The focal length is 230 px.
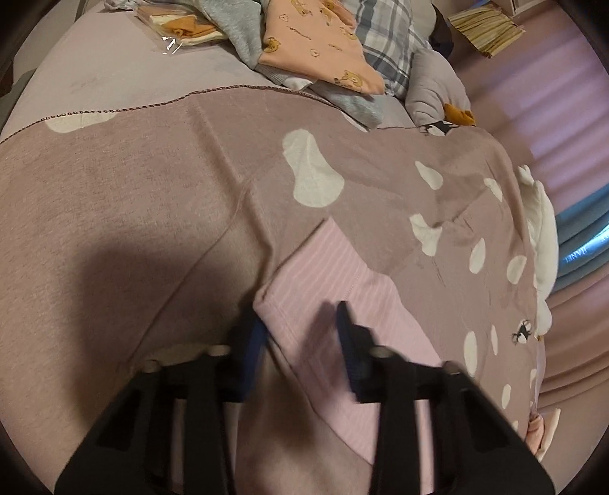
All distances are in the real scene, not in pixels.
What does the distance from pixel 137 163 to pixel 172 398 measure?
0.114 meters

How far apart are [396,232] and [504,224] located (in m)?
0.367

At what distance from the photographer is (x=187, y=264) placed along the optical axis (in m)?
0.096

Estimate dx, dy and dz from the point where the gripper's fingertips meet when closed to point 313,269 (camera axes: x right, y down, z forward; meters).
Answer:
(0.005, -0.023, 0.005)

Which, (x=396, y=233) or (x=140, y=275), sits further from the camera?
(x=396, y=233)

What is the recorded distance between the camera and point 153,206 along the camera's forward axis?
3.74 inches

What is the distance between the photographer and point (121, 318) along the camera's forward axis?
7.1cm

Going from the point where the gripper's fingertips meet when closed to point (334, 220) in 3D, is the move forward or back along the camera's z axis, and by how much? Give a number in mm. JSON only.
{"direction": "forward", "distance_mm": 37}

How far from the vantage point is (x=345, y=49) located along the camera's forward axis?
0.242m

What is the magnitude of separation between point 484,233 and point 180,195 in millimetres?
459

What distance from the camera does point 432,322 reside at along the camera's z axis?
0.672 feet

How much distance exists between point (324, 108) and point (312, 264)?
211 millimetres

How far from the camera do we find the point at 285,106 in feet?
0.644

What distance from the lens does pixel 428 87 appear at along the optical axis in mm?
481

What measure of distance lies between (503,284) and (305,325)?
51.5cm

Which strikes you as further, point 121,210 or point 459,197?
point 459,197

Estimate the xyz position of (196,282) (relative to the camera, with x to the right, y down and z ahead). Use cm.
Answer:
(-4.9, 1.5, 9.6)

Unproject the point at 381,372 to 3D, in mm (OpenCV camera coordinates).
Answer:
(26, 43, 70)

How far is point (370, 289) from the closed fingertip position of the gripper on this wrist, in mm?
57

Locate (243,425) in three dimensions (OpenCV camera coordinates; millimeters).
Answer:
(-28, 80, 81)

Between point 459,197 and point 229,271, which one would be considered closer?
point 229,271

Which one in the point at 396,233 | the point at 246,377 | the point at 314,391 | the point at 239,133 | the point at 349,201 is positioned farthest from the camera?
the point at 396,233

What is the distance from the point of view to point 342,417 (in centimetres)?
10.8

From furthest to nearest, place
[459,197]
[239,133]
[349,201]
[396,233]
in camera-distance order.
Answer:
[459,197]
[396,233]
[349,201]
[239,133]

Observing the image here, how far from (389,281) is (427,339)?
0.077 meters

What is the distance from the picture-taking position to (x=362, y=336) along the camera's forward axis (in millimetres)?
90

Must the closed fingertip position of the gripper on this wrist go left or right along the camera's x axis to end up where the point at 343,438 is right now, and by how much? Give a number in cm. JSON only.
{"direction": "right", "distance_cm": 2.2}
